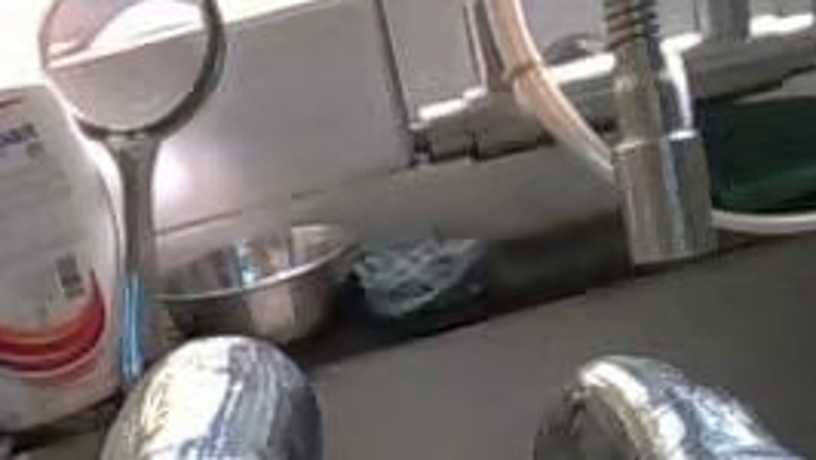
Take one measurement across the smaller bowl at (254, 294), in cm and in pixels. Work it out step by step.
Real size ≈ 7.6 cm
Opposite edges: (175, 319), (351, 265)
Size in pixels = √((351 - 175)² + (319 - 265)²) = 184 px
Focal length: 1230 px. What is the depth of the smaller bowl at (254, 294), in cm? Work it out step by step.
Distance = focal length × real size / size in pixels = 1230 × 7.6 / 184 = 50.8 cm
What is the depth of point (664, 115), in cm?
32.2
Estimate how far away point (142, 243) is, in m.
0.501
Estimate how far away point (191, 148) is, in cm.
52.8
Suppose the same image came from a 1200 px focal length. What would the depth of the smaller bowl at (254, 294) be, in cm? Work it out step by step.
Distance = focal length × real size / size in pixels = 1200 × 7.6 / 184 = 49.6 cm
